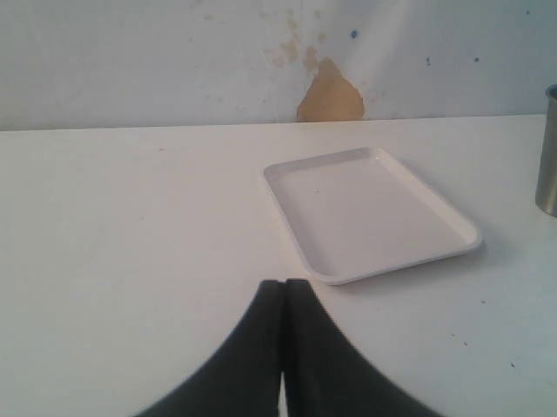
* **depth reading for pixel x=375, y=154:** 0.609 meters
* **pixel x=43, y=367 depth:** 0.333 meters
* **nearer the camera, pixel x=526, y=343 or pixel x=537, y=257:** pixel x=526, y=343
* **pixel x=126, y=275 z distance from camera:** 0.420 meters
* **straight-line distance pixel x=126, y=275 to pixel x=238, y=119:** 0.394 meters
* **depth reading for pixel x=238, y=119:** 0.746 meters
* **pixel x=375, y=154 ↔ pixel x=526, y=343 distance:** 0.330 meters
* **pixel x=464, y=119 distance from viewpoint:** 0.721 meters
